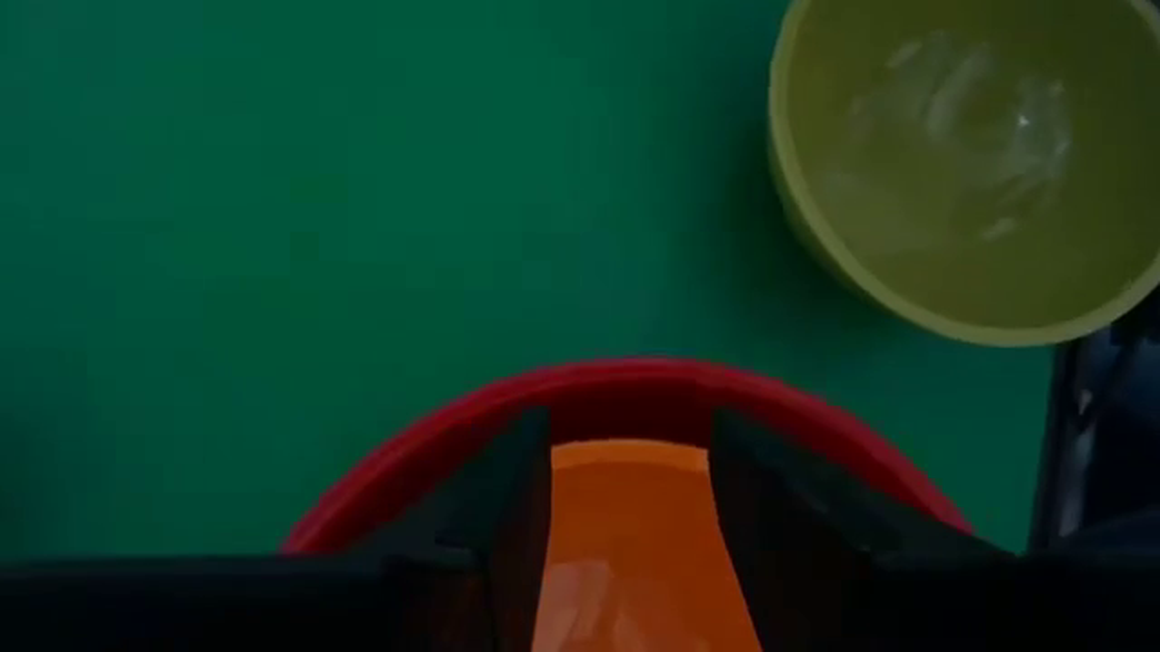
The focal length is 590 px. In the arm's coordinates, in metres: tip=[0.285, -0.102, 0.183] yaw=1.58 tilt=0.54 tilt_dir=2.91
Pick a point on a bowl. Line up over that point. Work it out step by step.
Bowl: at (965, 109)
Going straight down, the gripper lands at: (554, 434)
Offset right in the picture ≈ 0.201 m
Offset up in the picture ≈ 0.160 m
Picture right, in the arm's axes = (cos(yaw), sin(yaw)) = (cos(1.58), sin(1.58)) = (-0.009, 1.000)
Picture up, in the arm's axes = (-sin(yaw), cos(yaw)) = (-1.000, -0.009)
Move = offset right * picture right + offset up * picture up = 0.201 * (-0.009, 1.000) + 0.160 * (-1.000, -0.009) = (-0.162, 0.200) m
Target = tip + move = (0.285, -0.102) + (-0.162, 0.200) = (0.123, 0.098) m
Distance to move = sqrt((-0.162)^2 + 0.200^2) = 0.257 m
Lined up already (within 0.02 m)? 0.257 >= 0.02, so no
